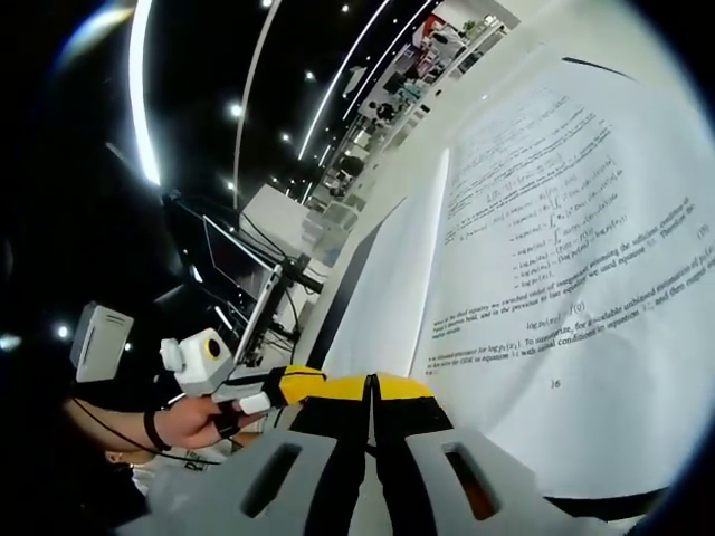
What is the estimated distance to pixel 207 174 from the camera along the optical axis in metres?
2.798

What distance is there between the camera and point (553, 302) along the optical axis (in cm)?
6.1

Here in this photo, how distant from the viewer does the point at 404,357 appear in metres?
0.128

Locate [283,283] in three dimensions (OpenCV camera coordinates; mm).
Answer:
(-221, 27, 603)

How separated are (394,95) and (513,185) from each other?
233.52 inches

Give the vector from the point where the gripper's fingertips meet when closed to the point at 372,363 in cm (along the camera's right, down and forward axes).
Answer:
(0.1, 0.2, 3.3)

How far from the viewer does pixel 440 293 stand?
0.131 meters

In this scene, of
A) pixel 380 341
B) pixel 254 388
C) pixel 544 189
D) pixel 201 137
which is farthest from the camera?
pixel 201 137

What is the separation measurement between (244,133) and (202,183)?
104.1 cm

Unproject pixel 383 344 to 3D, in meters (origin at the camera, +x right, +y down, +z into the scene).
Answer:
(0.012, 0.050, 0.159)

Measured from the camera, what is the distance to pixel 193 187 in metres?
2.700

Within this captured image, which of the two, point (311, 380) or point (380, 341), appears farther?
point (311, 380)

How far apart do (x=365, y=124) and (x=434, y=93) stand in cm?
351.6

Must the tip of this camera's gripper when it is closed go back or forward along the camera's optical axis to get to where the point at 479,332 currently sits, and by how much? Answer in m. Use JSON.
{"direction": "back", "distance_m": 0.038}

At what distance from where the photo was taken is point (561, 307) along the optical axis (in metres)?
0.057

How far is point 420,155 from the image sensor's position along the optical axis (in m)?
0.437

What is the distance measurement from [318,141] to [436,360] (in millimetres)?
5806

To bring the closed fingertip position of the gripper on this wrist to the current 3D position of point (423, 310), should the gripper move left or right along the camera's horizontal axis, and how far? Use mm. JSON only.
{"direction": "right", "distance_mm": 30}

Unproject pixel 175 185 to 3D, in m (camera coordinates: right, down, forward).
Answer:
(-2.679, -1.227, 2.349)

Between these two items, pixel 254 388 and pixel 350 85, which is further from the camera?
pixel 350 85

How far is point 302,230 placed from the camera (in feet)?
14.313

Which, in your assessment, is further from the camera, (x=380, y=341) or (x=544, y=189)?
(x=380, y=341)

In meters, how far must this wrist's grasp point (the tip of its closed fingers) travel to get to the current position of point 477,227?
0.109

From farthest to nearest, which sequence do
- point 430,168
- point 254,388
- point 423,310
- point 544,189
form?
point 430,168
point 254,388
point 423,310
point 544,189

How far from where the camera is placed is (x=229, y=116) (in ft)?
7.554

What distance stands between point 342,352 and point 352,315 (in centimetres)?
5.1

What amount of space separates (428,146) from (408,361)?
439 mm
